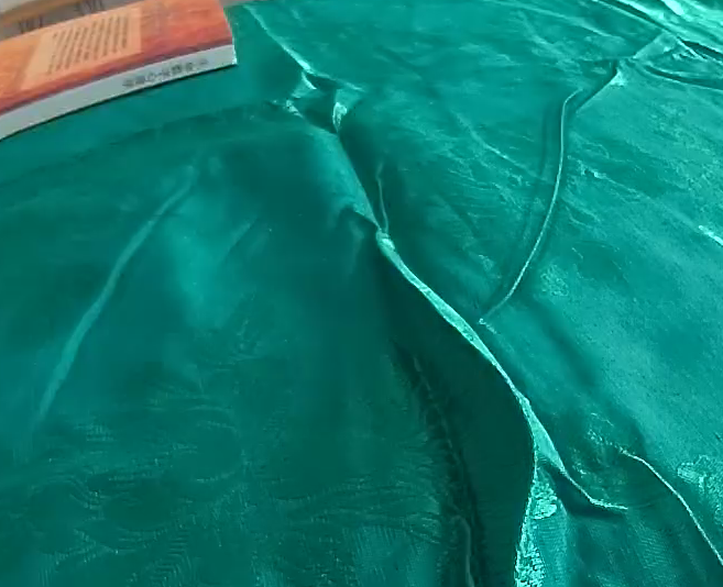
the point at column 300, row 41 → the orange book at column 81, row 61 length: 0.136 metres
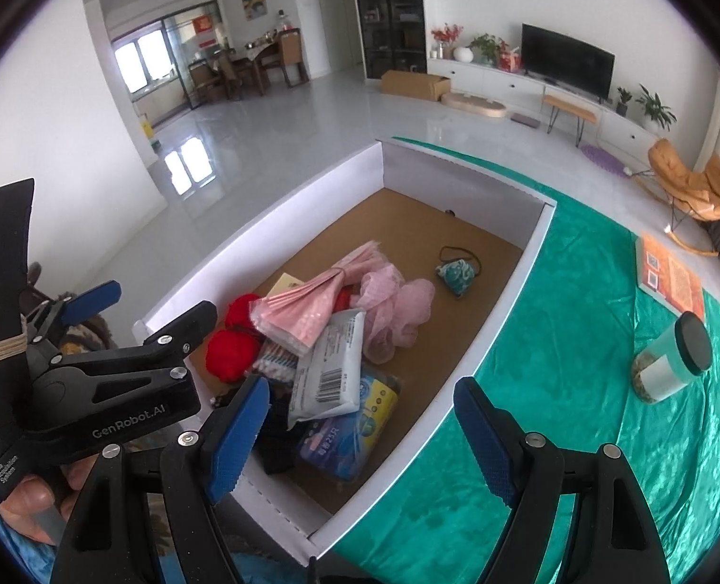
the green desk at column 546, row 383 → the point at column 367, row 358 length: 0.219 metres
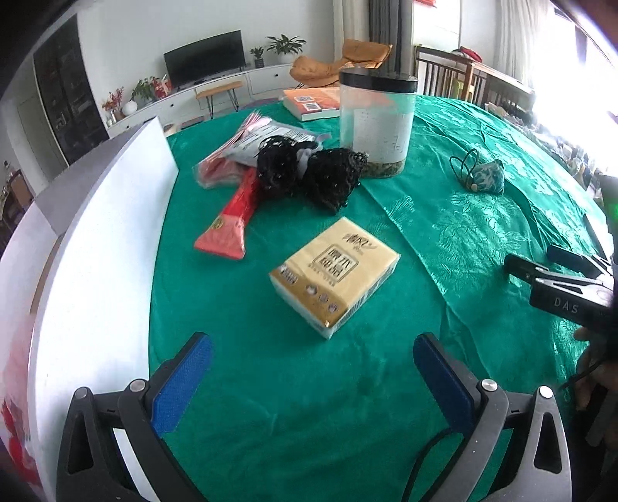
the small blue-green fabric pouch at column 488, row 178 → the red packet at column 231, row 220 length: 0.306 metres
